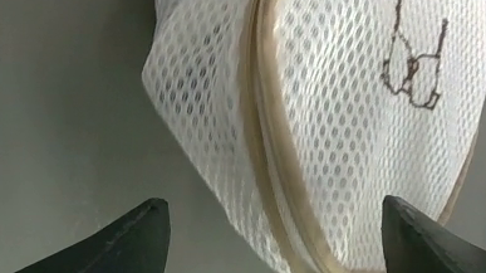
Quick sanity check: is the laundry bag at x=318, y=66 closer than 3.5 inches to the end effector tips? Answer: yes
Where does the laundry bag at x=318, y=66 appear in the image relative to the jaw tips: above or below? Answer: above
